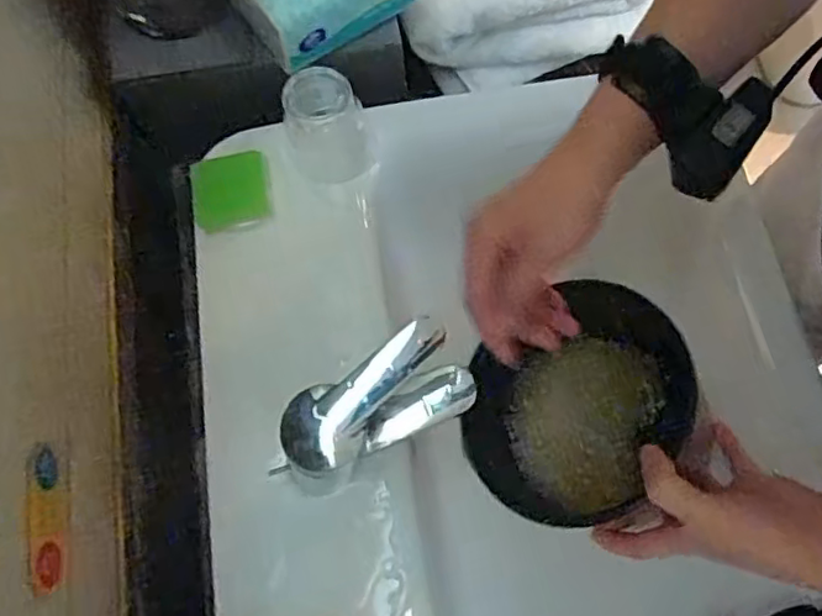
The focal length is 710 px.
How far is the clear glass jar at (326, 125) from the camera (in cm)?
53.5
